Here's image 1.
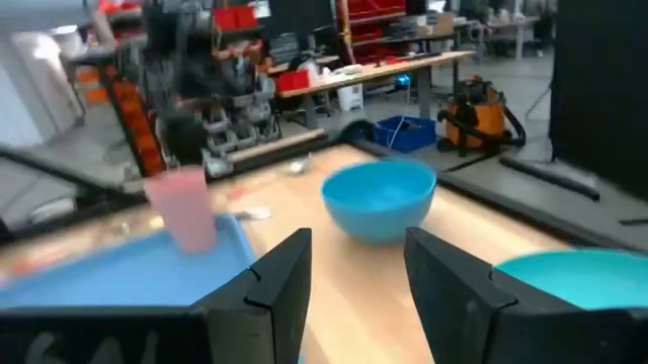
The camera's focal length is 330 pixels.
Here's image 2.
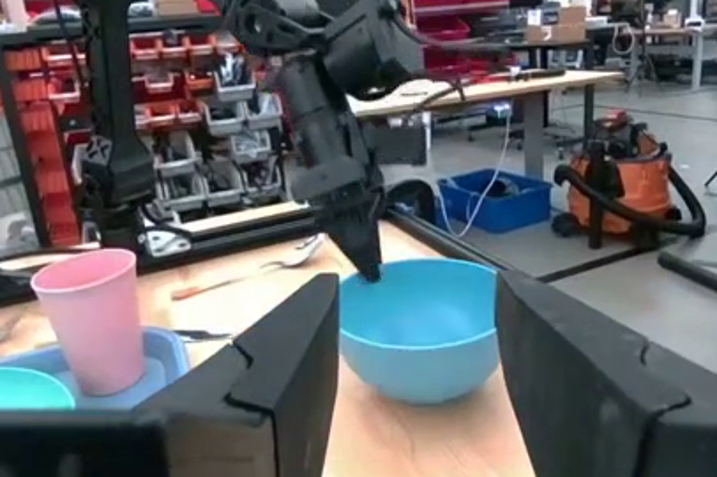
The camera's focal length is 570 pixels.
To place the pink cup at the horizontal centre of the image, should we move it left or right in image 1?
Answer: right
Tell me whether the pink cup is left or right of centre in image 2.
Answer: left
